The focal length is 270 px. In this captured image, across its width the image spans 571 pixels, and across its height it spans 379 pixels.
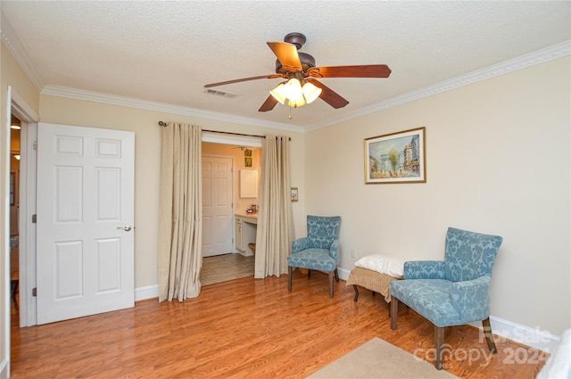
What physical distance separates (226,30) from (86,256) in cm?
282

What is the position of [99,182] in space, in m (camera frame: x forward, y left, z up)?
(3.10, 2.13, 0.08)

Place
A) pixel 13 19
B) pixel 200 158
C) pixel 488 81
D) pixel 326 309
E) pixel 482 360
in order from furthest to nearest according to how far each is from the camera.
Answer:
pixel 200 158 → pixel 326 309 → pixel 488 81 → pixel 482 360 → pixel 13 19

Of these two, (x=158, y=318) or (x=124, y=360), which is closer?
(x=124, y=360)

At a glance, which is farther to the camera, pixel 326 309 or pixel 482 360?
pixel 326 309

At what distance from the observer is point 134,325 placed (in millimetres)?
2811

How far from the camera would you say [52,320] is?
2.86m

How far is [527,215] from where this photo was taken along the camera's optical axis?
236 centimetres

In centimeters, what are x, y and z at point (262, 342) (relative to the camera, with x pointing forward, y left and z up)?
(246, 21, -139)

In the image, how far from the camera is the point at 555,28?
6.33 feet

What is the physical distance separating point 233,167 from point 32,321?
3.98 m

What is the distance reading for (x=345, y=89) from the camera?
3070mm

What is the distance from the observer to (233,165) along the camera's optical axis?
19.7ft

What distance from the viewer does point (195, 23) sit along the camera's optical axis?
187 cm

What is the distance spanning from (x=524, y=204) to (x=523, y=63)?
123 centimetres

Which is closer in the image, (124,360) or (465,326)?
(124,360)

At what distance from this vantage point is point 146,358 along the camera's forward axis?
88.0 inches

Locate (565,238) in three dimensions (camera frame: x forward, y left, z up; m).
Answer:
(2.17, -2.24, -0.39)

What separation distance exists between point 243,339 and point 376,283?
1535 mm

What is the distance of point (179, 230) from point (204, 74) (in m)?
1.96

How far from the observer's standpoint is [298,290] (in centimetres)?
376

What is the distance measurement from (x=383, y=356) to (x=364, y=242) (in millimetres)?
1742

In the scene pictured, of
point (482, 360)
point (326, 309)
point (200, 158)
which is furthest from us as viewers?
point (200, 158)
